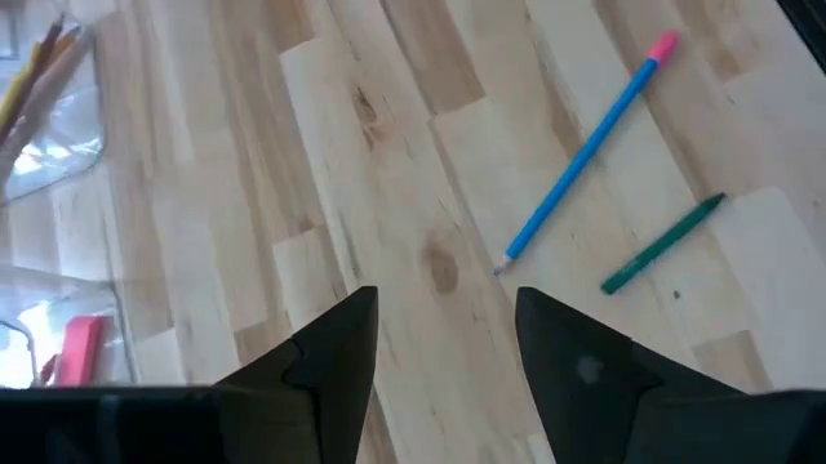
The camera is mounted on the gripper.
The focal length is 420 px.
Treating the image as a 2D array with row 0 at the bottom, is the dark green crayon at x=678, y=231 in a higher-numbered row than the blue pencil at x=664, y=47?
no
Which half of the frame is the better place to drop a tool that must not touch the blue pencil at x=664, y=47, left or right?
left
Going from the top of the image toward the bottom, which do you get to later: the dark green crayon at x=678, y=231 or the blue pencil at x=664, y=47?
the dark green crayon
